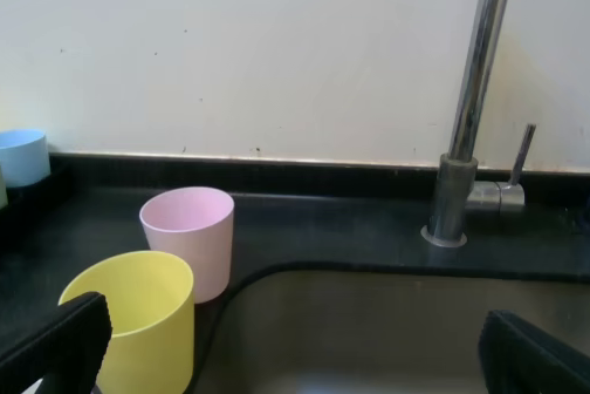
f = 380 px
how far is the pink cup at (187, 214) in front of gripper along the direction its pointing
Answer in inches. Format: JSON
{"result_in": 9.1}

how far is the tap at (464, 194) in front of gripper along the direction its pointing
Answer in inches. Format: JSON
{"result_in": 11.1}

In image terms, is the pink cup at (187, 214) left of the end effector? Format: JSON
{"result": true}

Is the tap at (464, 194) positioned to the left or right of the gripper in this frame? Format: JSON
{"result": "right"}

